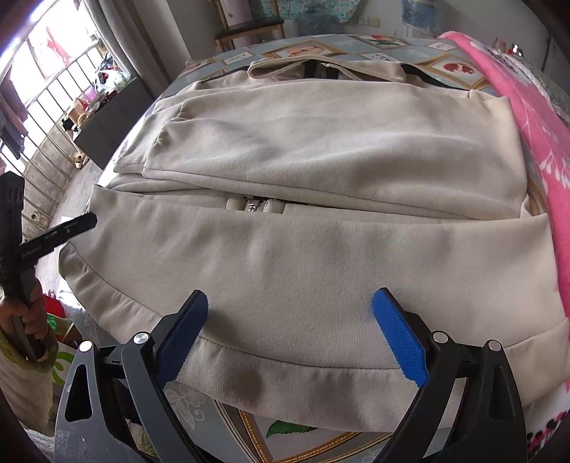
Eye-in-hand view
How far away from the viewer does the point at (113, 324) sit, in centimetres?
That's 11.8 cm.
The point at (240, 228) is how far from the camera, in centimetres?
The depth is 14.2 cm.
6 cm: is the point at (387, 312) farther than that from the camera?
yep
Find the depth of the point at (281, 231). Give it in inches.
That's 5.3 in.
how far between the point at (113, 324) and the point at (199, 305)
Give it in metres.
The distance is about 0.100 m.
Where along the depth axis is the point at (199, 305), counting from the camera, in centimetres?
The camera is 10.0 cm from the point at (199, 305).
